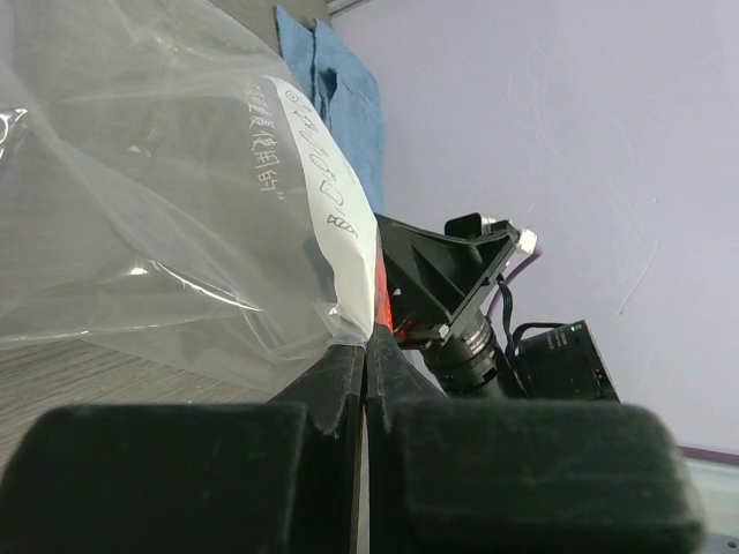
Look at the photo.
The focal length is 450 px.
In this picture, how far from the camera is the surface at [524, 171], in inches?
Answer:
26.7
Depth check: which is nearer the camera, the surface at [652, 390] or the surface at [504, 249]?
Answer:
surface at [504, 249]
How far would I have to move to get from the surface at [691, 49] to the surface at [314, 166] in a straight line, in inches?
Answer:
26.3
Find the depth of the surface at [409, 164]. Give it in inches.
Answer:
29.0
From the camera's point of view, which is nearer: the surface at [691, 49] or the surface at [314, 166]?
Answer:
surface at [314, 166]
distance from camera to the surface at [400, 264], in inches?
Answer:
10.8
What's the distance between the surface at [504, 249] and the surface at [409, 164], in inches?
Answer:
17.7
